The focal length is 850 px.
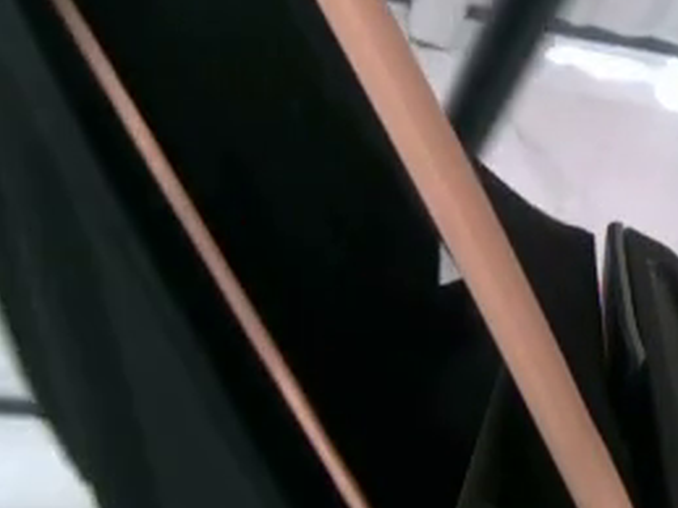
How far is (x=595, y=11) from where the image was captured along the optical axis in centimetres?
137.7

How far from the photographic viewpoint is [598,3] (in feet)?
4.455

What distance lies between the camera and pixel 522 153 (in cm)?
134.4

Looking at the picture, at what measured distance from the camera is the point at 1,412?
110.5cm

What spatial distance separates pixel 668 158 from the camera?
1.377 m
